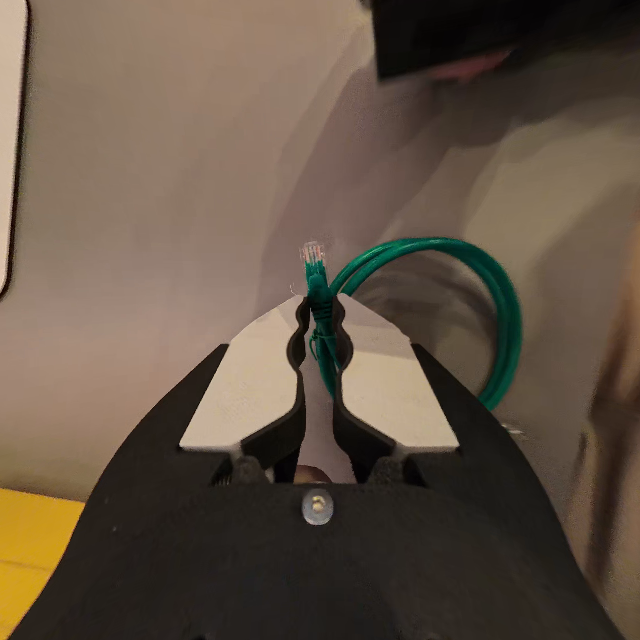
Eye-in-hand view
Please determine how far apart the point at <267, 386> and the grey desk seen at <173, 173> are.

Roughly 7.0 inches in a straight line.

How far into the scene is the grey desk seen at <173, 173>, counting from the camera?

It's roughly 7.1 inches from the lens.

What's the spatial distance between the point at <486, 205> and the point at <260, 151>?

Straight line: 5.9 inches.

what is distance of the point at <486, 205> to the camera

Its depth is about 6.8 inches.

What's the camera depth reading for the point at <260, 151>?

Maybe 7.0 inches.

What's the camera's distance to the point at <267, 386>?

3.1 inches or so.

